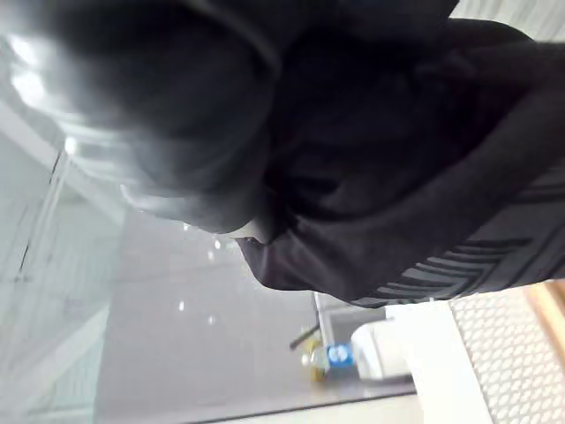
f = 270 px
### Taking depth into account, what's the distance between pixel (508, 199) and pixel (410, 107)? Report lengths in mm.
46

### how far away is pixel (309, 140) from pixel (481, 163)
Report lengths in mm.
53

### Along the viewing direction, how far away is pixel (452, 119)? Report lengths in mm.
81

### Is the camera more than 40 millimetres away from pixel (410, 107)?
Yes

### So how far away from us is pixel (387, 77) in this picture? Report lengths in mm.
78

